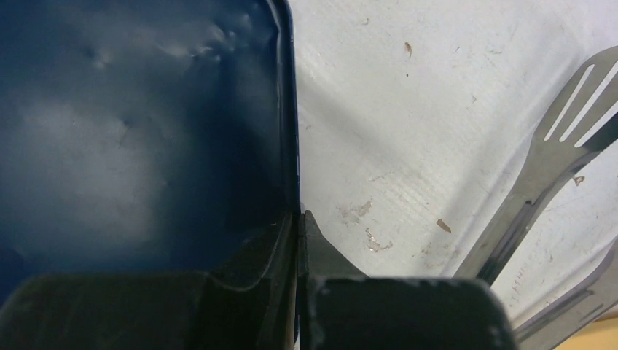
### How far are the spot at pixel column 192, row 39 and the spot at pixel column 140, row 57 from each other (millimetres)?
21

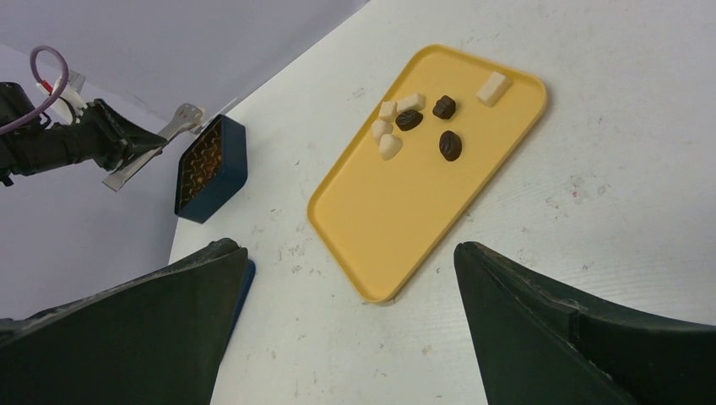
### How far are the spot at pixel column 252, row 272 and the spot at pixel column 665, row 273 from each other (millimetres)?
531

